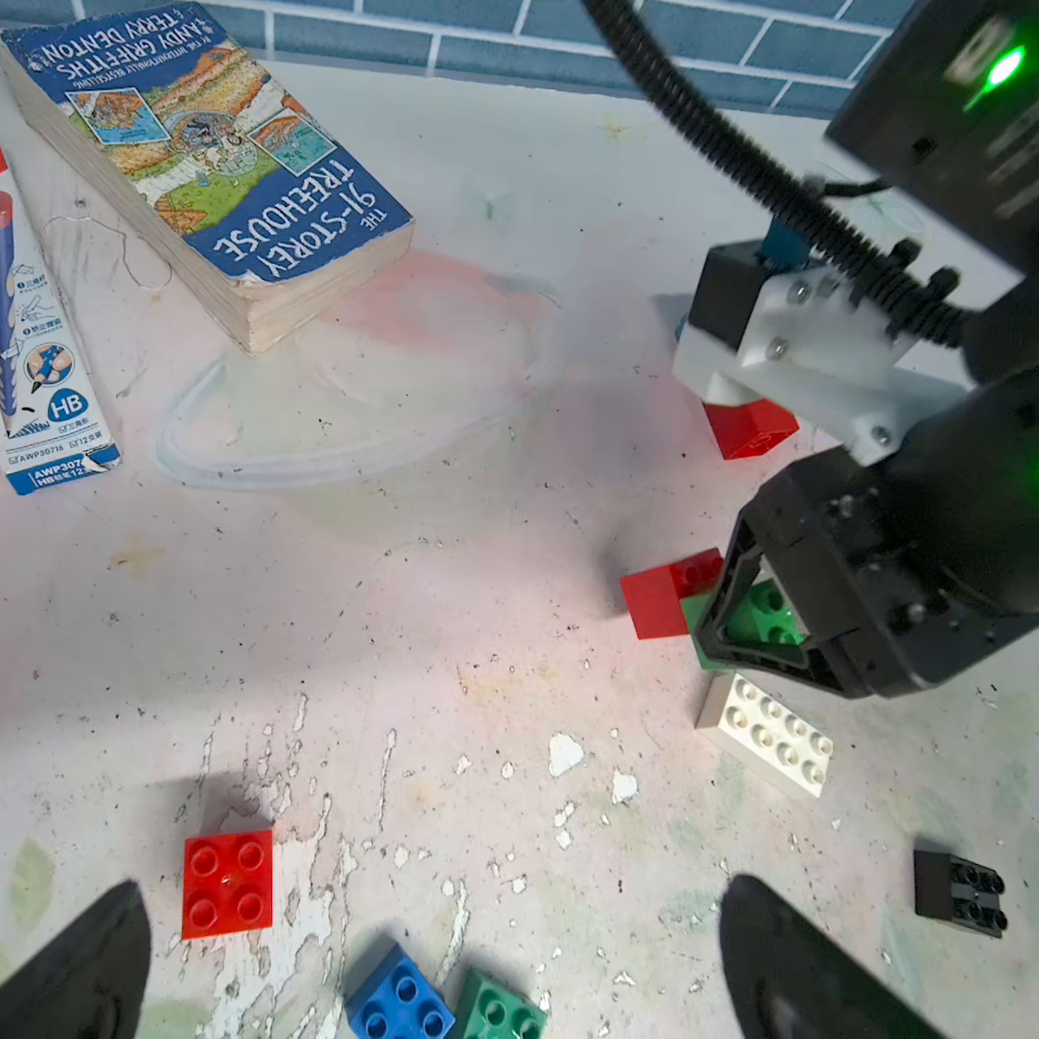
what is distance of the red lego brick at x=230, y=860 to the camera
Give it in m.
0.218 meters
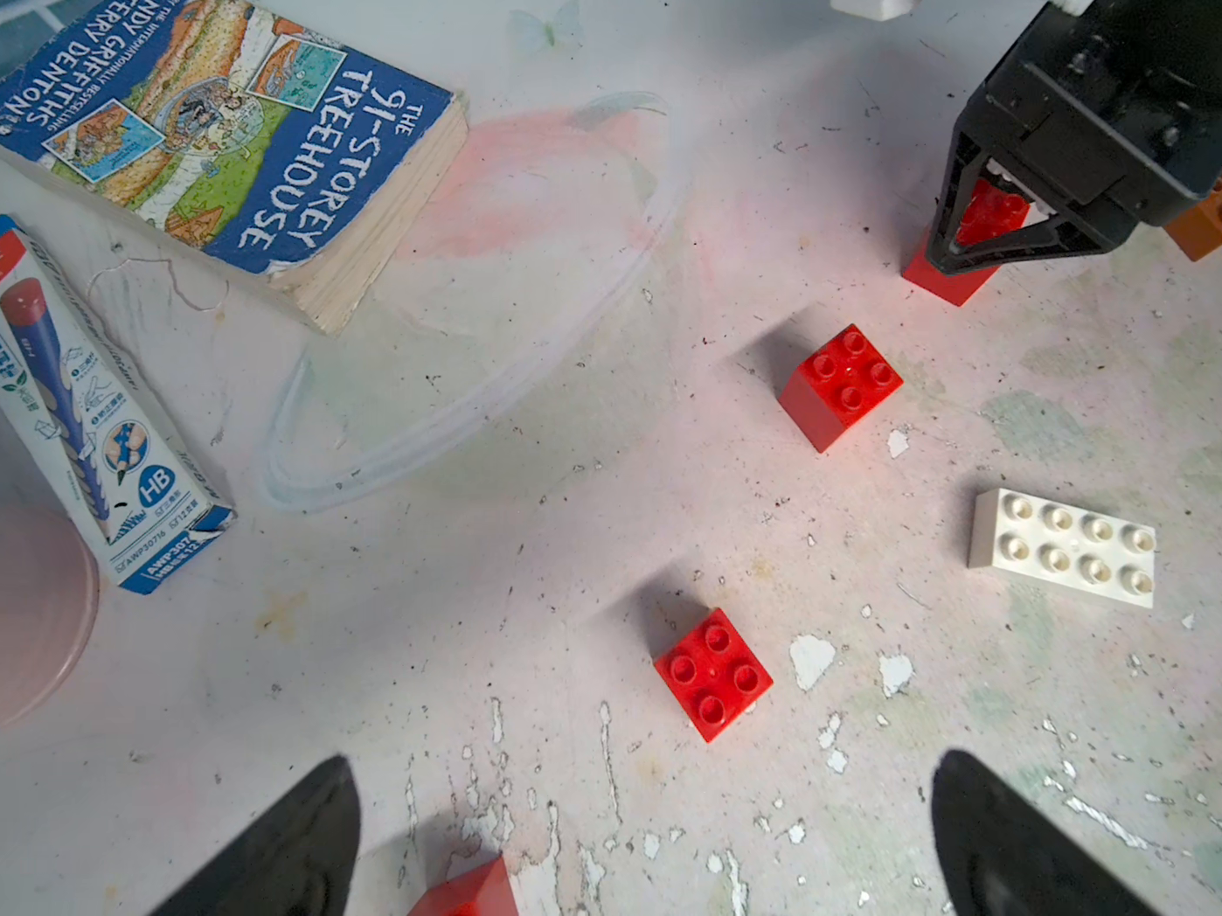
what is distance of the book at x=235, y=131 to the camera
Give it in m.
0.286 meters
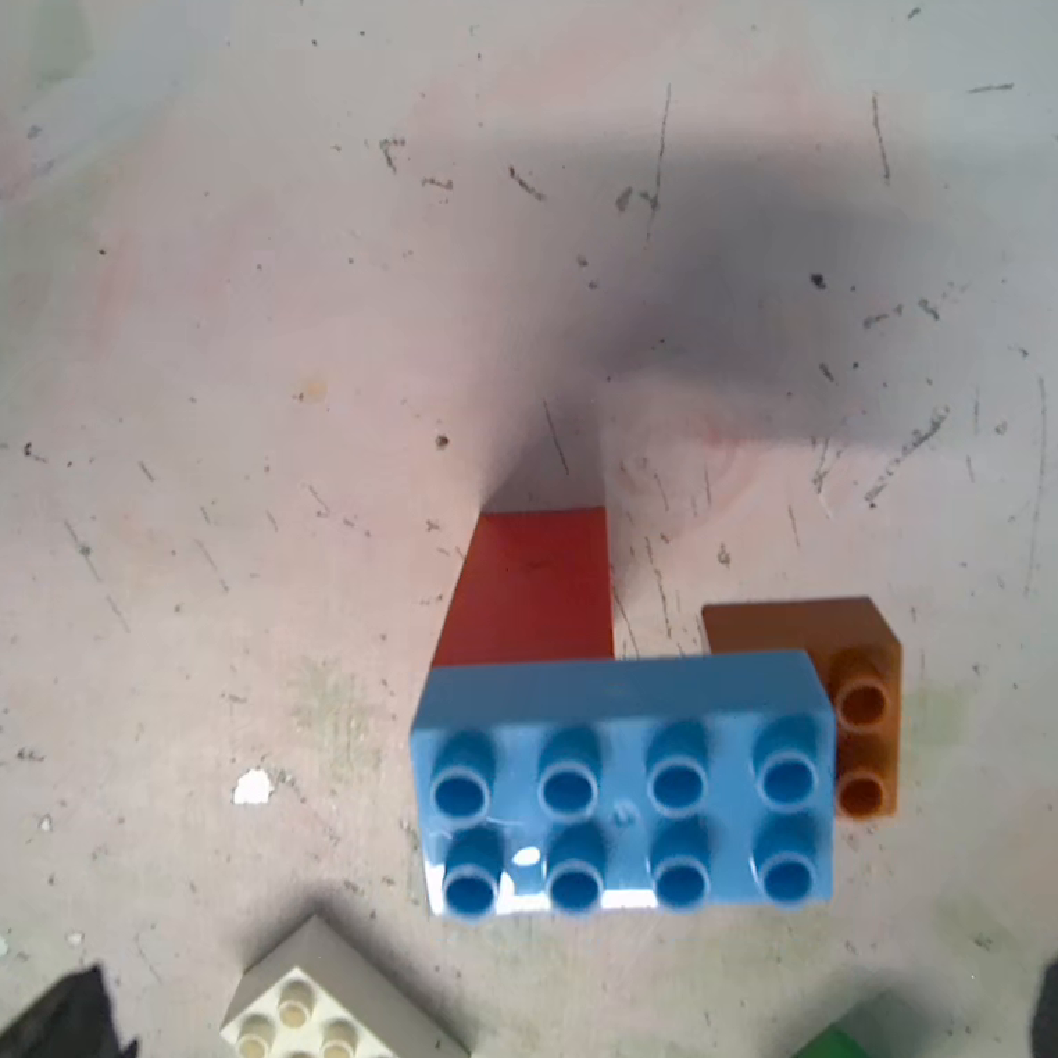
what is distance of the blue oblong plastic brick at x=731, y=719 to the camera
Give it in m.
0.139 meters
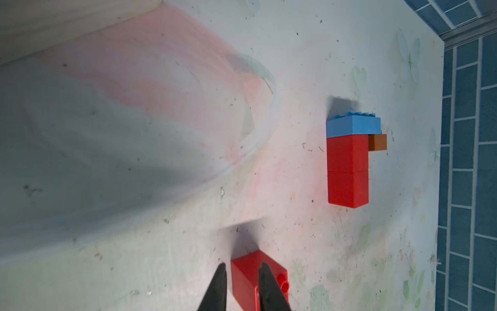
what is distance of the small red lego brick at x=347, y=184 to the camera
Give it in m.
0.196 meters
